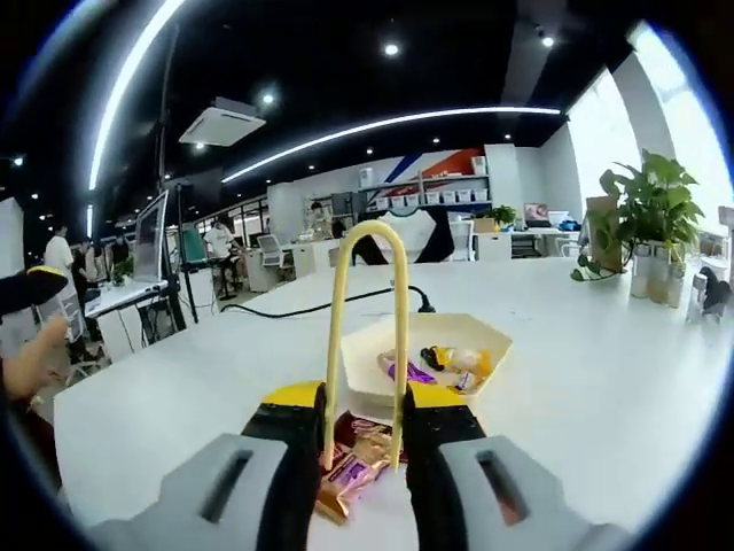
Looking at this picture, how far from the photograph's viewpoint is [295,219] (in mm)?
5792

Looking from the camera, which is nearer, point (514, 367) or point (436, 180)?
point (514, 367)

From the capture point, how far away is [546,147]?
10.571ft

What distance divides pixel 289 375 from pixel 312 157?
5493mm

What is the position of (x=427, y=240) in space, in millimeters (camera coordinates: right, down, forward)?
(284, -151, 1061)

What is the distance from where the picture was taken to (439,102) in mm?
3018

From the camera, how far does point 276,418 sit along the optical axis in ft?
0.222

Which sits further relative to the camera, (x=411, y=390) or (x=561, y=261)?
(x=561, y=261)

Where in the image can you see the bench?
(596,367)

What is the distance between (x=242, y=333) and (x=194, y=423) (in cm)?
26.9

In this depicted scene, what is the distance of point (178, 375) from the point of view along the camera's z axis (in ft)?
0.871

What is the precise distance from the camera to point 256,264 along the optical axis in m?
3.836

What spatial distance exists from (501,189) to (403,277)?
5.073m

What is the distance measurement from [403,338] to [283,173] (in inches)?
241.82

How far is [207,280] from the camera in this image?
1.601 meters

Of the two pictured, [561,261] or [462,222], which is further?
[462,222]

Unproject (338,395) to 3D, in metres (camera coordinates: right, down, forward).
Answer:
(-0.028, 0.133, 0.240)

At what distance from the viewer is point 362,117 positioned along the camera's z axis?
3467 millimetres
